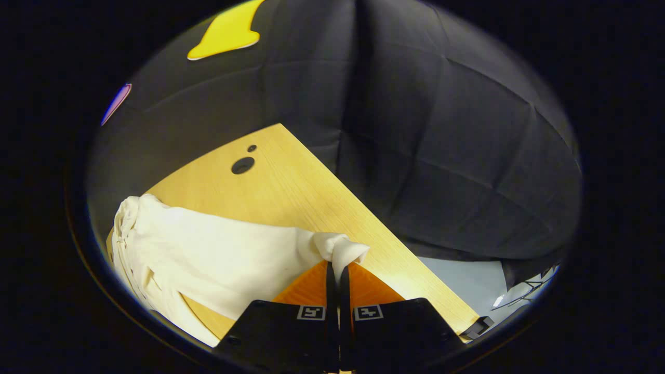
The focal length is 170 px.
A straight line from the spot at pixel (262, 223) to the bench near (291, 182) would be 85 millimeters long.
The estimated depth of the bench near (291, 182) from the camera is 248 millimeters.
Measured from the camera, the spot at pixel (417, 239) is 576 millimeters away.
Seen from the camera, the spot at pixel (251, 265) lies at a depth of 153 millimeters.
The real-world distance between the spot at pixel (336, 126) and the spot at pixel (367, 173) is approximately 211 millimeters.
Measured from the camera, the farther of the spot at pixel (257, 114) and the spot at pixel (367, 173) is the spot at pixel (367, 173).
